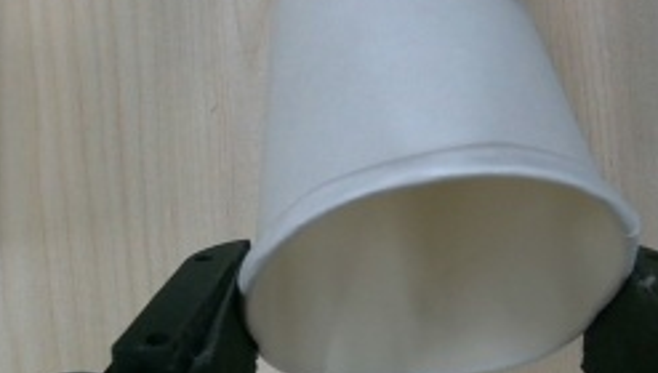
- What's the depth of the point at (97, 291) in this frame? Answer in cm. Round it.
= 21
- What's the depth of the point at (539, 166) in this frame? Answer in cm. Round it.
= 6
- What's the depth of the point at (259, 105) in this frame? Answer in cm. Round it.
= 21
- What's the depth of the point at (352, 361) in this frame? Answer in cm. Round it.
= 9
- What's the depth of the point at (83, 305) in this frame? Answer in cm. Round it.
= 21
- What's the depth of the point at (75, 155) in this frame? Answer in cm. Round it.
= 22
